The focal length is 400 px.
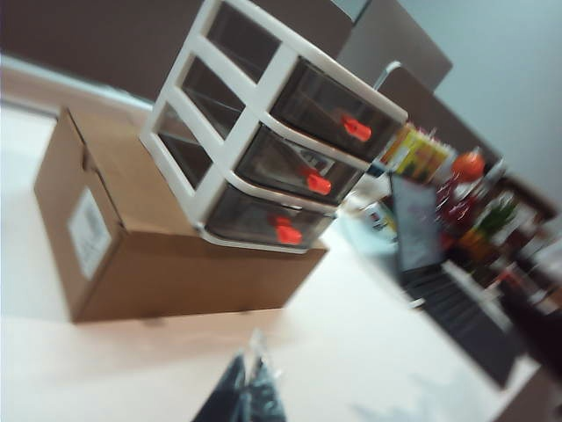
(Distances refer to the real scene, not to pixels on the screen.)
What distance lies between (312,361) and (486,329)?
523 mm

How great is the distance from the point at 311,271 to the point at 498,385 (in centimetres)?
39.5

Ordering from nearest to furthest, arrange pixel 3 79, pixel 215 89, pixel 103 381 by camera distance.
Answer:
pixel 103 381, pixel 215 89, pixel 3 79

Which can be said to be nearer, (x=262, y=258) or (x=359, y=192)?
(x=262, y=258)

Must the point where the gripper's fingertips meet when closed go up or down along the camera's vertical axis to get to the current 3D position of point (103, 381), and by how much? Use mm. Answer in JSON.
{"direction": "down", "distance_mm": 73}

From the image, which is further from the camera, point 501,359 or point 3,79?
point 501,359

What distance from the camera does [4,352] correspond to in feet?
0.784

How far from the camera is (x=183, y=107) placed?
1.146 feet

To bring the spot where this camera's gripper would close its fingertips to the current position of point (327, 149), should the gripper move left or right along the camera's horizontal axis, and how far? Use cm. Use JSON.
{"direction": "right", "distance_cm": 4.1}

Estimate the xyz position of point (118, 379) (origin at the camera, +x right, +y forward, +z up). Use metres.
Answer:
(-0.114, 0.268, -0.112)

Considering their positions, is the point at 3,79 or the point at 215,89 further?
the point at 3,79

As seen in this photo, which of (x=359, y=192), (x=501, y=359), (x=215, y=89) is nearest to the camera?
(x=215, y=89)

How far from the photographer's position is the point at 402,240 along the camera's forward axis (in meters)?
0.743

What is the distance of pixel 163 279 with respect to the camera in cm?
30.5

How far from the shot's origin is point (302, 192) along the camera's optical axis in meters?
0.336

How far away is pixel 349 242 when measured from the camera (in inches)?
30.17

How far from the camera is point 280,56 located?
27.2 cm

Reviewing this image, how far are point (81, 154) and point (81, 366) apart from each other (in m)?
0.154

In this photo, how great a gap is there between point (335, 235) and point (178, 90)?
463 millimetres

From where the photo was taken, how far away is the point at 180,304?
339 mm

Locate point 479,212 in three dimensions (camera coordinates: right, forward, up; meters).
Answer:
(0.474, 0.991, -0.001)

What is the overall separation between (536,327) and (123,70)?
0.659 metres

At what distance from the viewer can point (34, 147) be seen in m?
0.426

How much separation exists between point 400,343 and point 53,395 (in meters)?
0.438

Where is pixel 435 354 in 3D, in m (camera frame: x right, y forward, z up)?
(0.216, 0.588, -0.209)

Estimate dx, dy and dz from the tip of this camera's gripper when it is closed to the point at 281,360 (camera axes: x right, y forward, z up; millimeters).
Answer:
(3, 286, -104)

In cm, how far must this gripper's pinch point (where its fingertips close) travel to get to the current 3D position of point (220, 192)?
21.0
